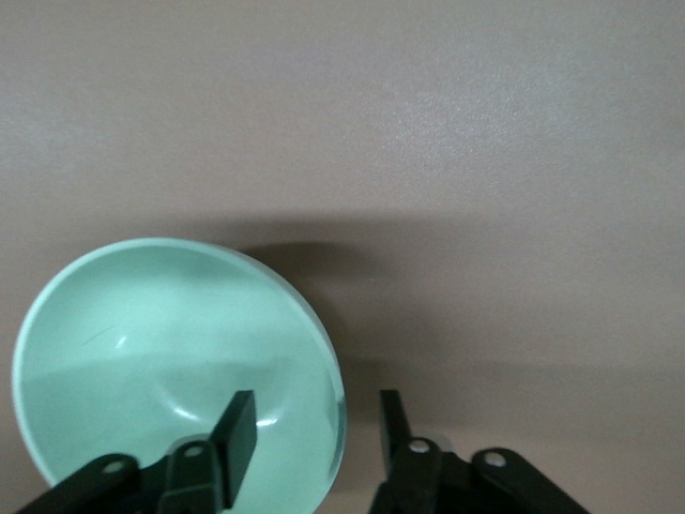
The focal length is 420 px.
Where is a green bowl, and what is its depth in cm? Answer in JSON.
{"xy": [139, 343], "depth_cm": 20.8}
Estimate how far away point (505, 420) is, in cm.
20.3
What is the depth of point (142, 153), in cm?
19.8
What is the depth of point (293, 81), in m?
0.185
